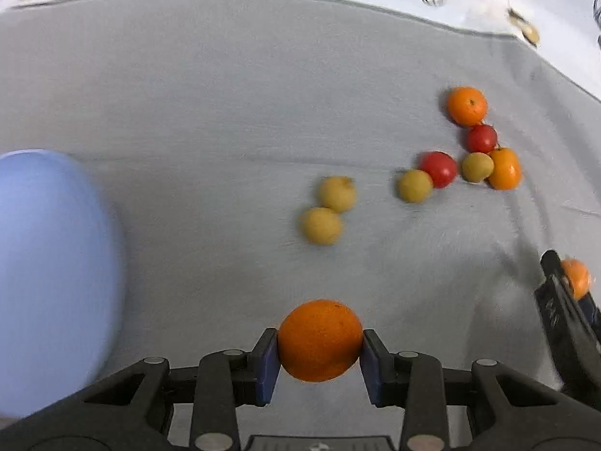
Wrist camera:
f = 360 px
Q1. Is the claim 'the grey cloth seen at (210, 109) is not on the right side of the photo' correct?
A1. yes

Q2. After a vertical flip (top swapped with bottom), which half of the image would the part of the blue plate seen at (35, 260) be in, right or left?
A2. left

